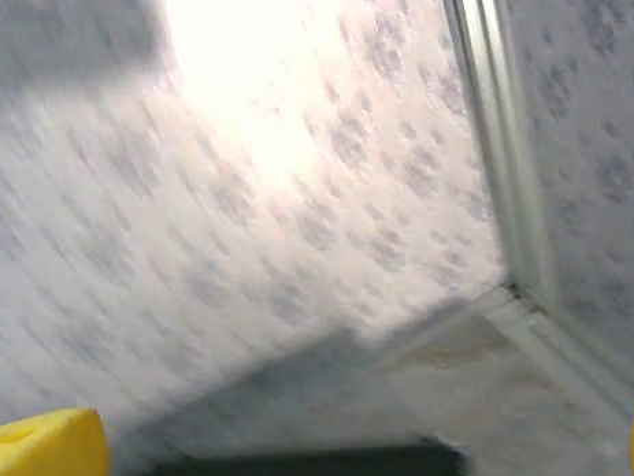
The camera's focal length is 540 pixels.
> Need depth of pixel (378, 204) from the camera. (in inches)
It's roughly 20.9 in from the lens.
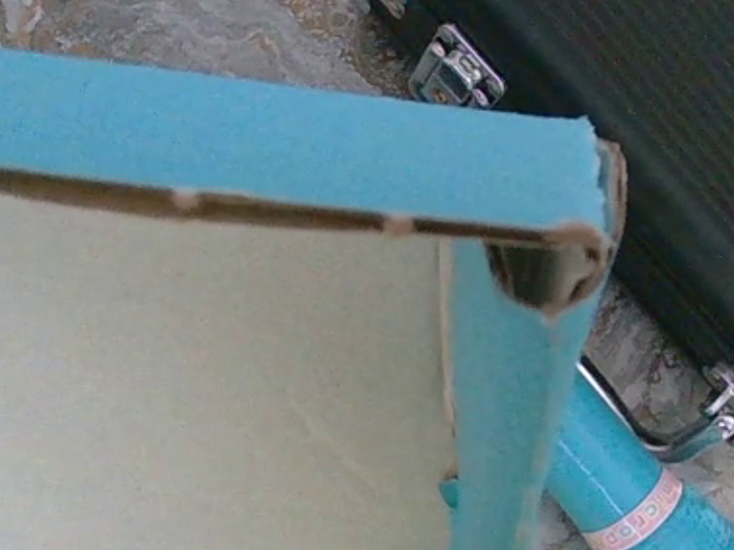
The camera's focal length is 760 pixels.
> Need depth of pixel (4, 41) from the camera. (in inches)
It's roughly 10.0 in from the lens.
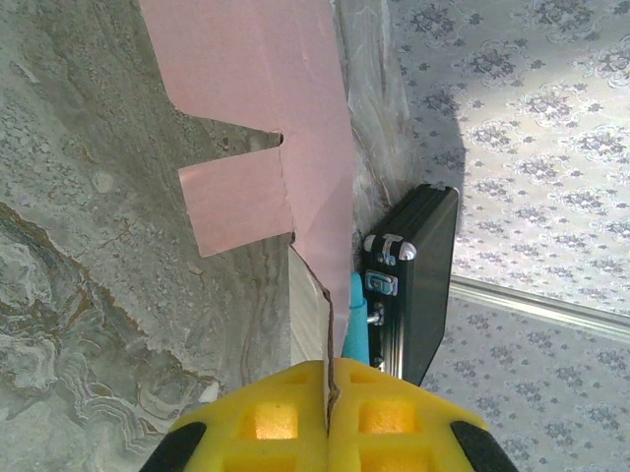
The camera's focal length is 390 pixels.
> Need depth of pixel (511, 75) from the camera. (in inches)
It's roughly 17.7 in from the lens.
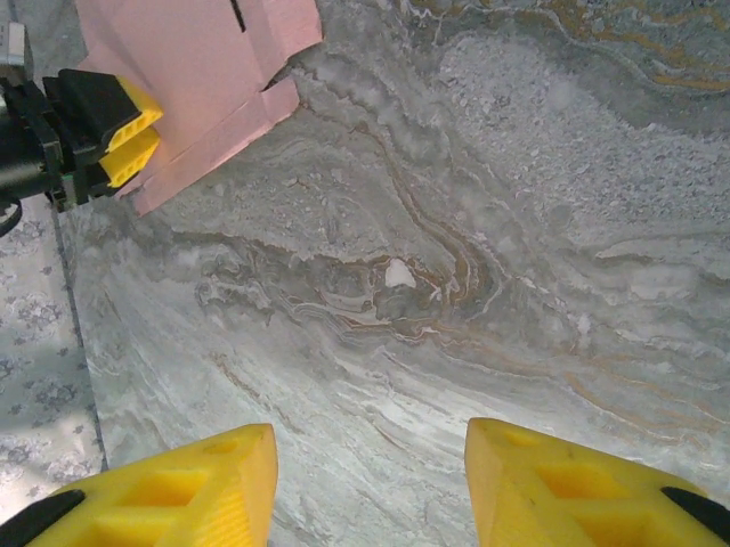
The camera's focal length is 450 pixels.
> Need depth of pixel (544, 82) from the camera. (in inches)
It's roughly 8.0 in from the lens.
